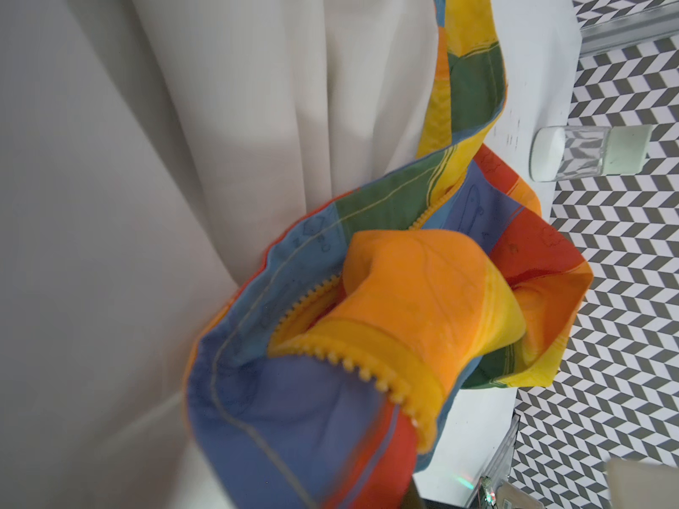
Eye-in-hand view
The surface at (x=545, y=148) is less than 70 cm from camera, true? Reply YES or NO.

YES

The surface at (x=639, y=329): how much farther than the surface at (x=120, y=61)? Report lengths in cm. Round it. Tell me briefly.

About 37 cm.

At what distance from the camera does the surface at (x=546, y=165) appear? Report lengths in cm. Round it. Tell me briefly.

The surface at (x=546, y=165) sits about 36 cm away.

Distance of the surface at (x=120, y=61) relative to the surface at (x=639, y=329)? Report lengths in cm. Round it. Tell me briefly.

They're about 72 cm apart.

